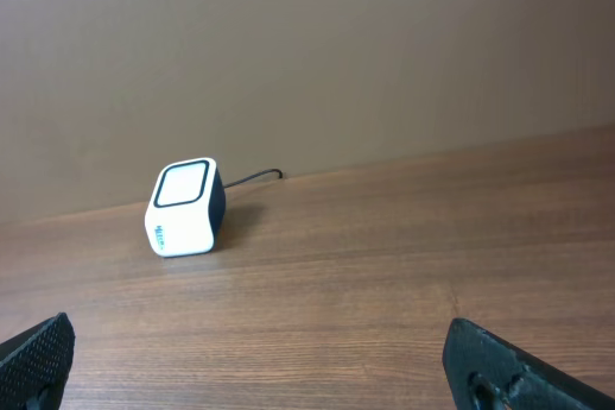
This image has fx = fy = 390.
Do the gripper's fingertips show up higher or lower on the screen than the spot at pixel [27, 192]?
In the picture, the gripper's fingertips appear lower than the spot at pixel [27, 192].
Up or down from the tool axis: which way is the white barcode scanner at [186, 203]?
Go down.
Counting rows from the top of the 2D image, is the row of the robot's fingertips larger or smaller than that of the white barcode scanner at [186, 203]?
The row number is larger for the robot's fingertips.
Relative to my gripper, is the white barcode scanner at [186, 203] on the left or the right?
I'm going with left.
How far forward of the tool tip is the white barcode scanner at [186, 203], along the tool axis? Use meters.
Around 0.37 meters forward.
